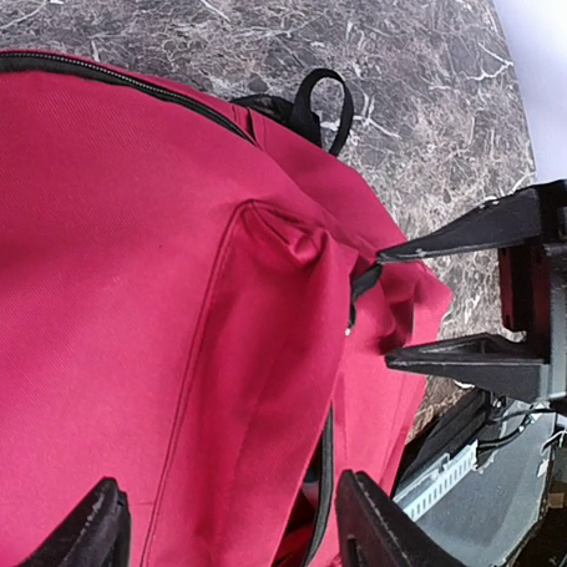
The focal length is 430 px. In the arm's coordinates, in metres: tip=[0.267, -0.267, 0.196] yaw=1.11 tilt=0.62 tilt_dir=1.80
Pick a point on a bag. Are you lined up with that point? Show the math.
Bag: pixel (101, 262)
Where the gripper would land if lowered straight down: (129, 393)
Error right in the picture ≈ -0.010 m
Error up in the picture ≈ 0.055 m
Picture right, in the arm's axes = (cos(yaw), sin(yaw)) = (cos(1.11), sin(1.11)) = (0.445, 0.896)
Picture up, in the arm's axes = (-sin(yaw), cos(yaw)) = (-0.896, 0.445)
Move = error right * picture right + error up * picture up = -0.010 * (0.445, 0.896) + 0.055 * (-0.896, 0.445) = (-0.054, 0.016) m
Goal = tip + move = (0.267, -0.267) + (-0.054, 0.016) = (0.213, -0.251) m
Distance to move = sqrt((-0.054)^2 + 0.016^2) = 0.056 m
Lined up (within 0.02 m)? 0.056 >= 0.02, so no
